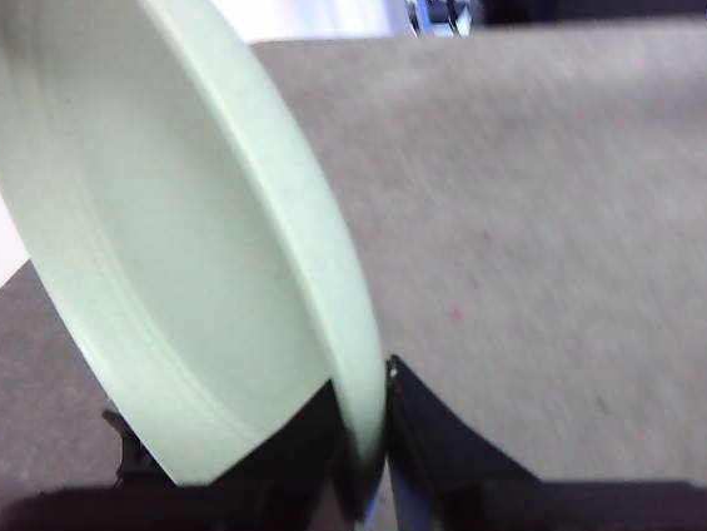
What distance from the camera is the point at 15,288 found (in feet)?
2.24

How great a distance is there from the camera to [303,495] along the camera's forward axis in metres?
0.07

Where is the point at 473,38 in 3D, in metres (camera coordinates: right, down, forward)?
(0.167, -0.315, 0.782)

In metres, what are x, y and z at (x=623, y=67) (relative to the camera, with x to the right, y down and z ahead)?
(0.312, -0.229, 0.647)

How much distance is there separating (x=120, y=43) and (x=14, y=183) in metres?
0.08

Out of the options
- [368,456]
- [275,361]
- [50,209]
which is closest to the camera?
[368,456]

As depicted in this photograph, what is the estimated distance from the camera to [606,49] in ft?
2.23

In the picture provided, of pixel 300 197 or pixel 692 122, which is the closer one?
pixel 300 197

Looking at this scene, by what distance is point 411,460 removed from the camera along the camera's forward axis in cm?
8.7

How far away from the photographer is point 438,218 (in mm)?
567

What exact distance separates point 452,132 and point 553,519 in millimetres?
639

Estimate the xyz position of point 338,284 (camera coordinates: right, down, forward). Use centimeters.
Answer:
(-0.2, 0.3, 9.1)

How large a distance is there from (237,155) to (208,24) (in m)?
0.02

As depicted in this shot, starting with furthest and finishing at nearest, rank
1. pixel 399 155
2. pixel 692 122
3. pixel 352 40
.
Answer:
pixel 352 40 > pixel 399 155 > pixel 692 122

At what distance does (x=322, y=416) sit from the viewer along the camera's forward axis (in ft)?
0.33

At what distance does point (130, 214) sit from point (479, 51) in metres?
0.68

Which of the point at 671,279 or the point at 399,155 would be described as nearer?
the point at 671,279

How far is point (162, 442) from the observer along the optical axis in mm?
193

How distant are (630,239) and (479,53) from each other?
381 millimetres

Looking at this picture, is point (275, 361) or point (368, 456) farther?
point (275, 361)

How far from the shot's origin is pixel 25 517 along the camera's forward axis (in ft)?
0.18

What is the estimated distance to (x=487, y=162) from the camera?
1.984 feet

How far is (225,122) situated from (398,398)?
5.9 cm
